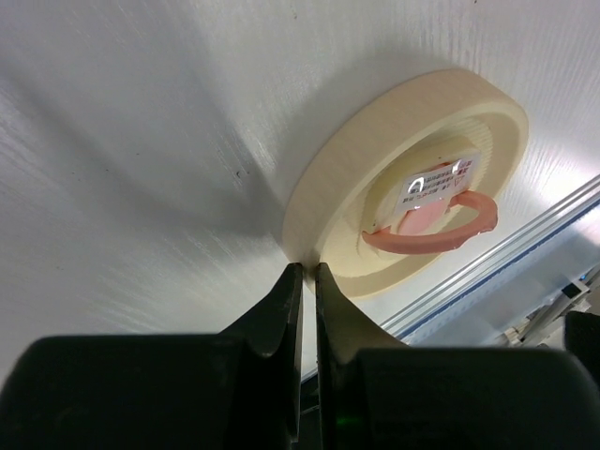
Query: Quick one: depth of the spot at (235,157)? Give it in cm.
Result: The depth is 10.9 centimeters.
Query: Is the spot at (233,135) set back farther from the camera than the spot at (524,163)? Answer yes or no.
Result: no
Query: The spot at (581,101) is how far from the camera? Give it in cm.
Result: Estimated at 20.2 centimeters.
Query: Quick one: the spot at (110,251) nearer the lens than the spot at (115,114)? Answer yes or no.
Result: no
Query: The spot at (478,21) — depth? Give it in cm.
Result: Roughly 11.9 centimeters.
